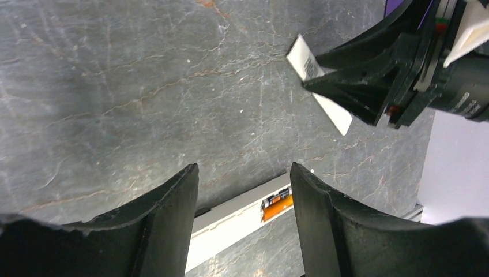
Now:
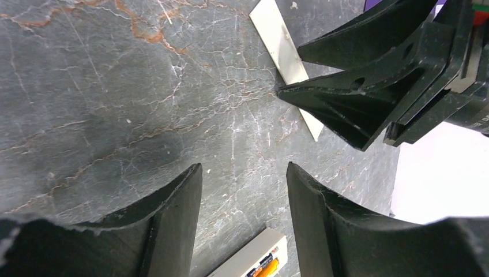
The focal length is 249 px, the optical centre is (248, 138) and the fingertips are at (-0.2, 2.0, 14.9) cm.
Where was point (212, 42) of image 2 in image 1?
[248, 11]
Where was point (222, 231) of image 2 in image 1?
[250, 163]
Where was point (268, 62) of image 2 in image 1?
[292, 31]
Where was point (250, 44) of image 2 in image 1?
[278, 15]
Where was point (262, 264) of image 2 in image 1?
[280, 194]
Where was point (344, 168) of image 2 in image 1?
[363, 140]
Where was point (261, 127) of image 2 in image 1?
[285, 85]
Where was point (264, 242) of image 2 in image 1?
[283, 182]
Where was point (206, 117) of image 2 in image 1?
[242, 68]
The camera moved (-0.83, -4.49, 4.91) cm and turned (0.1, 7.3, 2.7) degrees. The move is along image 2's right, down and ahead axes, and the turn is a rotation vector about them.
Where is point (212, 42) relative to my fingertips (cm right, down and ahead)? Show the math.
Same point in image 1: (248, 11)
Lens distortion: small
With the camera's turn undone = (248, 11) rotated by (-0.1, -7.3, -2.7) degrees = (210, 11)
Shift in y = 11 - 42 = -31 px
Pixels from centre = 11 - 138 = -127 px
Depth = (focal length * move down - pixels from centre * move ahead) / shift = (249 * (-4.49) - (-127) * 4.91) / (-31) = (-1118.01 - (-623.57)) / (-31) = -494.44 / (-31) = 15.9 cm
Right of the camera = (x - centre x) * depth / focal length = (212 - 248) * 15.9 / 249 = -2.3 cm
Down from the camera = (y - centre y) * depth / focal length = (42 - 138) * 15.9 / 249 = -6.1 cm
Offset = (right, down, depth) - fingertips = (-2.3, -6.1, 15.9) - (-0.2, 2.0, 14.9) = (-2.1, -8.1, 1.0) cm
Would the fingertips close on that exact spot? no
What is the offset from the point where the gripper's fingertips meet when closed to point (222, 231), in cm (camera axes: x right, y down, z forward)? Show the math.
Same point in image 1: (250, 163)
Lens distortion: small
With the camera's turn undone = (250, 163) rotated by (-0.1, -7.3, -2.7) degrees = (219, 164)
Shift in y = 164 - 231 = -67 px
Pixels from centre = 164 - 138 = 26 px
Depth = (focal length * move down - pixels from centre * move ahead) / shift = (249 * (-4.49) - 26 * 4.91) / (-67) = (-1118.01 - 127.66) / (-67) = -1245.67 / (-67) = 18.6 cm
Right of the camera = (x - centre x) * depth / focal length = (222 - 248) * 18.6 / 249 = -1.9 cm
Down from the camera = (y - centre y) * depth / focal length = (231 - 138) * 18.6 / 249 = 6.9 cm
Offset = (right, down, depth) - fingertips = (-1.9, 6.9, 18.6) - (-0.2, 2.0, 14.9) = (-1.7, 4.9, 3.7) cm
Would the fingertips close on that exact spot? no
